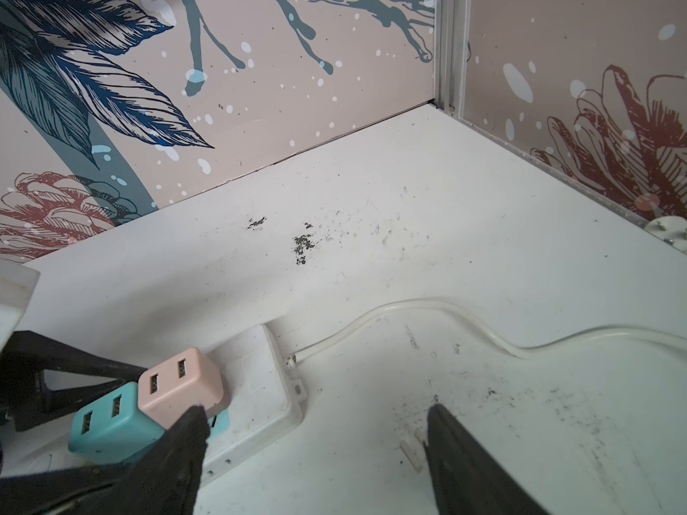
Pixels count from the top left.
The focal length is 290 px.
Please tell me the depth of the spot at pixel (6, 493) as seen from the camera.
4.3 inches
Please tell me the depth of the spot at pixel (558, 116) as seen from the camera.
14.7 inches
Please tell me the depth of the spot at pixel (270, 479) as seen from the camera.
7.7 inches
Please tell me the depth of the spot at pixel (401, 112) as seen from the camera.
22.1 inches
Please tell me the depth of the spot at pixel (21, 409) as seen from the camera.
6.4 inches
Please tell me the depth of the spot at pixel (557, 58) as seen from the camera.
13.7 inches
